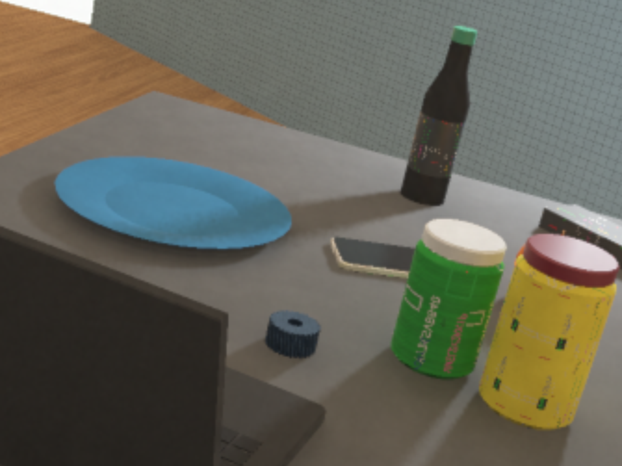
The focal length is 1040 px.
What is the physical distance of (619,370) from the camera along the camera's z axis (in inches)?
40.44

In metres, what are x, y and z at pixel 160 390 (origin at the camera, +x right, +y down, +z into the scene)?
(-0.082, 0.086, 0.571)

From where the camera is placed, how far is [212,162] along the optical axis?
4.454ft

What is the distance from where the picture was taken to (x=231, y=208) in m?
1.201

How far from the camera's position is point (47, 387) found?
61.4cm

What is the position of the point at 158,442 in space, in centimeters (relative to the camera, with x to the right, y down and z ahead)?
(-8.7, 11.9, 59.7)

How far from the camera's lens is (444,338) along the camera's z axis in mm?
909

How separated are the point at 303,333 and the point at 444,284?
0.417 ft

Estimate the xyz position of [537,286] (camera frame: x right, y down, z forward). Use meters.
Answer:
(0.180, 0.043, 0.843)

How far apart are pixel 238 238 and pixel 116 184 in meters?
0.184

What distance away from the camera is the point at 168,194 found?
3.946ft

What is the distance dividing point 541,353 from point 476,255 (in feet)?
0.315

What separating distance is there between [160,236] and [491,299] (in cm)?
34.7

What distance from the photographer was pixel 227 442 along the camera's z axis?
742 mm

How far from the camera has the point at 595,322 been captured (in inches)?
33.39

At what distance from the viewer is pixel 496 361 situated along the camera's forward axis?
0.884m
